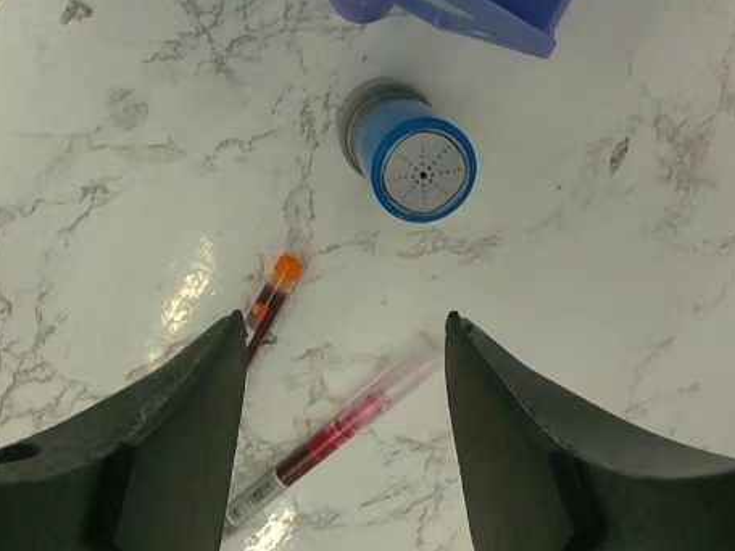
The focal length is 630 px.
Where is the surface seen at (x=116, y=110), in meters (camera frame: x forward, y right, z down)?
(0.198, -0.081, -0.053)

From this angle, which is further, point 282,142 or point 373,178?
point 282,142

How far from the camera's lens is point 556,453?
0.073 m

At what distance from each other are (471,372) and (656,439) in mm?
39

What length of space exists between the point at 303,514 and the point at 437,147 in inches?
7.58

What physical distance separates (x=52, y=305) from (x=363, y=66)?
138 mm

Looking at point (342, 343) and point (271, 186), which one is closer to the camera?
point (271, 186)

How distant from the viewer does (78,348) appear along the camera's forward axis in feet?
0.759

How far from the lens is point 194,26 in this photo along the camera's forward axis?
0.192 meters

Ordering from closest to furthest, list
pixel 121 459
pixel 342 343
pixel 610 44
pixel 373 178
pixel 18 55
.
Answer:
1. pixel 121 459
2. pixel 373 178
3. pixel 18 55
4. pixel 610 44
5. pixel 342 343

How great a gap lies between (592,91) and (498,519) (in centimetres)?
17.3

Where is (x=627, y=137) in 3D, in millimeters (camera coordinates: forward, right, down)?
(232, 96, -51)

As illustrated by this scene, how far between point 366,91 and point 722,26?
130 mm

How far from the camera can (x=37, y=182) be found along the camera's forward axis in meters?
0.204

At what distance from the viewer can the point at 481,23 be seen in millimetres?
138

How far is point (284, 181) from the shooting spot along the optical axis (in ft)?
0.714

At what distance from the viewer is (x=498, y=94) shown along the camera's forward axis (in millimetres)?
217

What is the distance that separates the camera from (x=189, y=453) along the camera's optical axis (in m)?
0.097

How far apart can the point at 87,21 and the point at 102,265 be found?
0.081 meters

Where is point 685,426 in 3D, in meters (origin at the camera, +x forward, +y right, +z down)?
(0.298, 0.148, 0.070)

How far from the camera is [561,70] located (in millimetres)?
217

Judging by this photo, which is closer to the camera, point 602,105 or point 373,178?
point 373,178

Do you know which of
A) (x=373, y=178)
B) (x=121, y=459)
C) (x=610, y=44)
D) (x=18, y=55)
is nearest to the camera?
(x=121, y=459)
